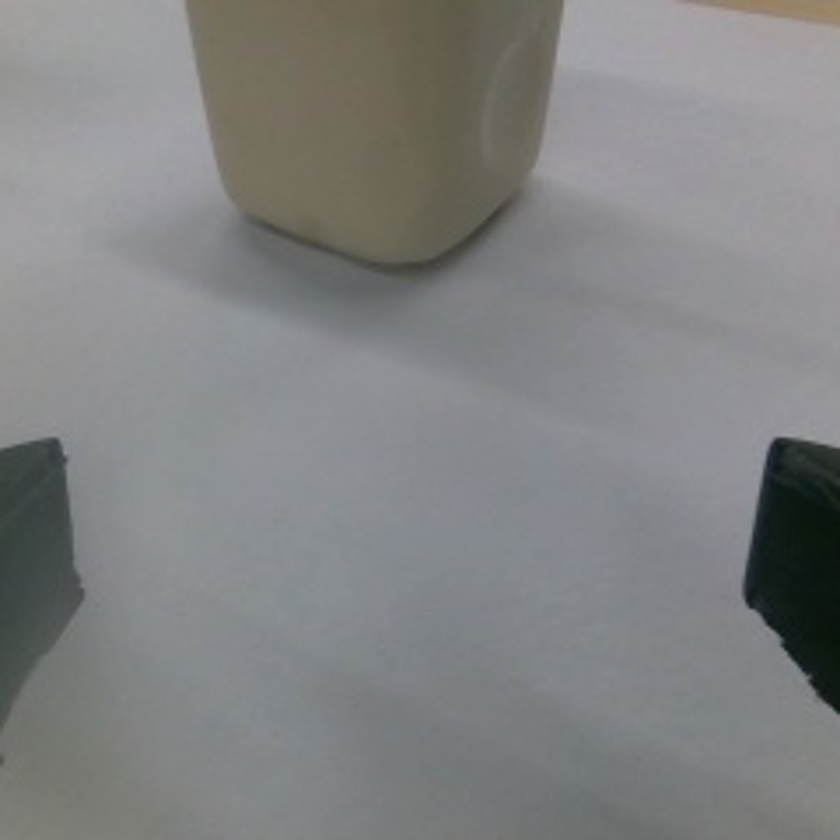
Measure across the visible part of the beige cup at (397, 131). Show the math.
Physical size ~ 9.3 cm
Endpoints: (211, 131), (540, 131)
Size in the image = 540 - 211 = 329 px
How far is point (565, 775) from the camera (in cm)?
12.2
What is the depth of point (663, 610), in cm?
14.0
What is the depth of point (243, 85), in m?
0.19
